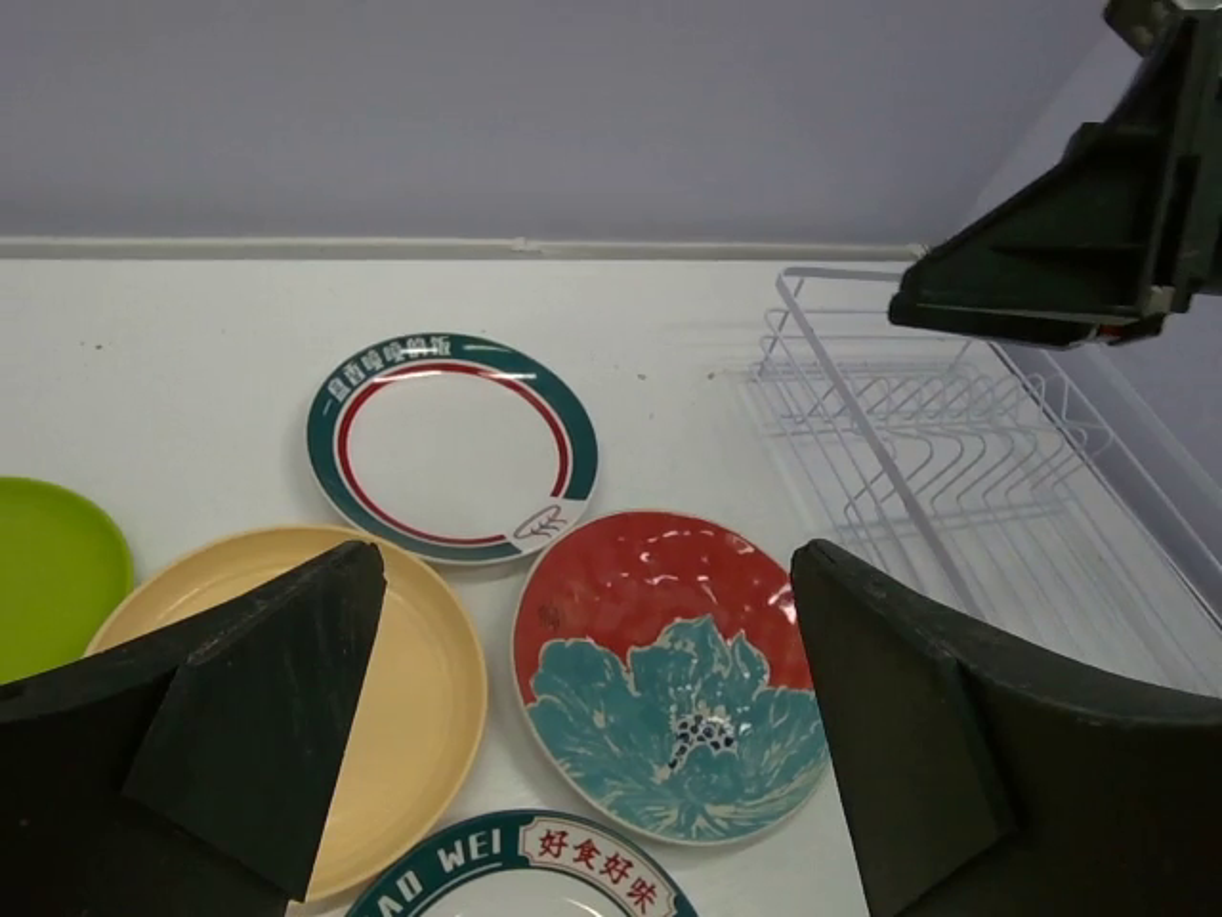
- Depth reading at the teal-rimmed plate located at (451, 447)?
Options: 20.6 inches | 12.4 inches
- 20.6 inches
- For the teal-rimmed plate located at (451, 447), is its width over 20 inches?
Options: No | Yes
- No
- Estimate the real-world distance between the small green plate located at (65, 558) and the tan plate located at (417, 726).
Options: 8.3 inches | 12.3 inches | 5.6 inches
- 8.3 inches
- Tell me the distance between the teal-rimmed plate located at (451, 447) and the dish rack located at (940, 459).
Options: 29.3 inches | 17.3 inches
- 17.3 inches
